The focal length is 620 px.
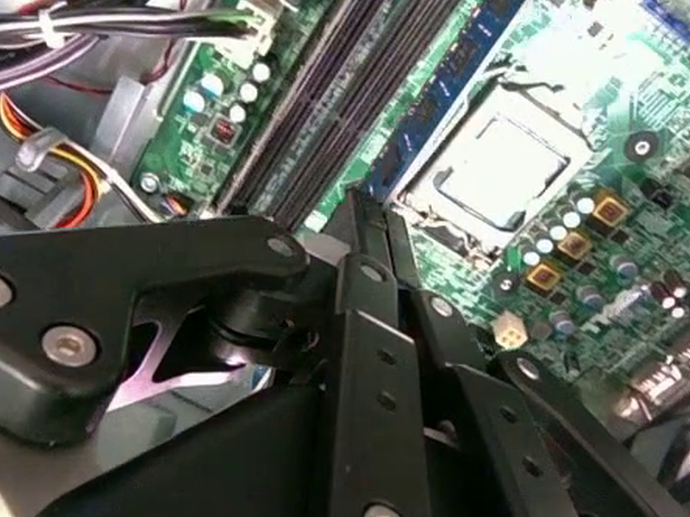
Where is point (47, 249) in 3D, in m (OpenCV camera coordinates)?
(-0.042, -0.001, 0.085)

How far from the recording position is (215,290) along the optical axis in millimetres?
104

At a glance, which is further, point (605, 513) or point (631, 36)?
point (631, 36)

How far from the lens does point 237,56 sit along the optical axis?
0.649ft

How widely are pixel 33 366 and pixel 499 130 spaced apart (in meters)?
0.193

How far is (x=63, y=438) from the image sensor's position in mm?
71

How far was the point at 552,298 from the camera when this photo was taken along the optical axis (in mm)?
270

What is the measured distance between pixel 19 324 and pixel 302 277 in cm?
5.8

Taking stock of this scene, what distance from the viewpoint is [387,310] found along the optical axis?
0.380ft

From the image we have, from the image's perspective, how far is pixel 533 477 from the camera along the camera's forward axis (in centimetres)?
8.4

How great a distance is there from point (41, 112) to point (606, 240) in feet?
0.779

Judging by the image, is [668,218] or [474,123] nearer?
[474,123]

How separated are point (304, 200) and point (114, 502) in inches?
7.52

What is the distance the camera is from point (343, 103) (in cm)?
22.4

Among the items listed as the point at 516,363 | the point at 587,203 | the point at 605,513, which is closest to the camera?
the point at 605,513

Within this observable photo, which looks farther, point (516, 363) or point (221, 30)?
point (221, 30)

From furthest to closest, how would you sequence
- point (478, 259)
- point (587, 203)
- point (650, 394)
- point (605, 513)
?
point (650, 394)
point (478, 259)
point (587, 203)
point (605, 513)

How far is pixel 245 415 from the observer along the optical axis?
81mm

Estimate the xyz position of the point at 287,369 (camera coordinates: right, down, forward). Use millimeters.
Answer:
(-11, 21, 116)

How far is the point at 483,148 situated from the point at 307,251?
12.1 centimetres

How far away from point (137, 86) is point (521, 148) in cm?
14.6

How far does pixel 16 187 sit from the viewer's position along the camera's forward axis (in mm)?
245

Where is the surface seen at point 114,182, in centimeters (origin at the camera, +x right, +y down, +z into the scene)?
(-9.0, -2.9, 23.7)
